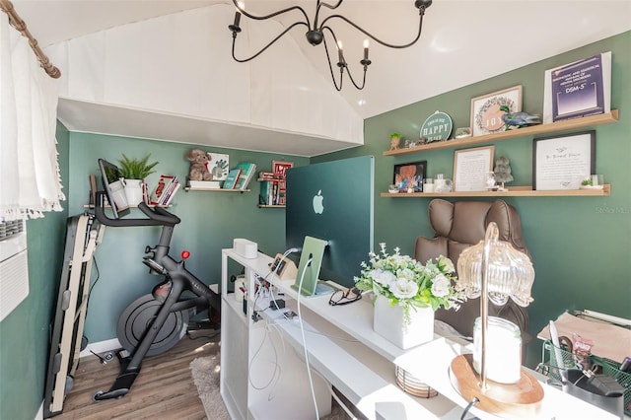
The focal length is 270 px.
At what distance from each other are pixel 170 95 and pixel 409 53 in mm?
1743

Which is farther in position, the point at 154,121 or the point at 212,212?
the point at 212,212

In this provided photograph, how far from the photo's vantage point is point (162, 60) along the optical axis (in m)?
1.88

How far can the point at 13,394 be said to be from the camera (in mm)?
1313

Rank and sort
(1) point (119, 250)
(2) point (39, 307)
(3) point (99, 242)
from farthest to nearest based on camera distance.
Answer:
(1) point (119, 250), (3) point (99, 242), (2) point (39, 307)

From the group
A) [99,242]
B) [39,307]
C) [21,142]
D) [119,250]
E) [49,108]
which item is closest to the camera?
[21,142]

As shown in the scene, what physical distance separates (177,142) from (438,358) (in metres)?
2.91

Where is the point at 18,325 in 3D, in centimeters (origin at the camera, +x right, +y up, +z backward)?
(-149, -58, -134)

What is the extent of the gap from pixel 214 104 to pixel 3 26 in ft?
4.12

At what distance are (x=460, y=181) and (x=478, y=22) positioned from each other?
0.99m

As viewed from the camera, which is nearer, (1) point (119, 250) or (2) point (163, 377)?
(2) point (163, 377)

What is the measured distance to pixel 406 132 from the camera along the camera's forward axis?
240 centimetres

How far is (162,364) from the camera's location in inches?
90.4

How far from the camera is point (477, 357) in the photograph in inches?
26.3

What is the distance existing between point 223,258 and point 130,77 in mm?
1359

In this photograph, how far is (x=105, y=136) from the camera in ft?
8.07

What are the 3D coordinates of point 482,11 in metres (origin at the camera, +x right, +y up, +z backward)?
(0.95, 1.13, -1.53)

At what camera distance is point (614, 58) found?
1.35 meters

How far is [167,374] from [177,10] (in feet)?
9.04

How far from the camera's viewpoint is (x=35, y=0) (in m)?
1.13

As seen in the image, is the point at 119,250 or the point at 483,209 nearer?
the point at 483,209

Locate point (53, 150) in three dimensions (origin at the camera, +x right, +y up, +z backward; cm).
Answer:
(-134, 30, -137)

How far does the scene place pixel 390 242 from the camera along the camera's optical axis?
258cm
